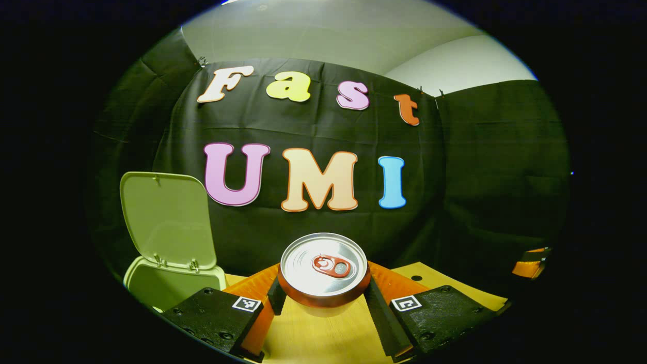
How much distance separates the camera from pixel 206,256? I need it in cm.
20.5
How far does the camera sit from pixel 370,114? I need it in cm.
75.4
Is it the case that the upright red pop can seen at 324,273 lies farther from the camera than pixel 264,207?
no
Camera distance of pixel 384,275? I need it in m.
0.100
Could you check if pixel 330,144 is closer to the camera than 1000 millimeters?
yes
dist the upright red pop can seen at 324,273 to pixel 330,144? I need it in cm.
66.8
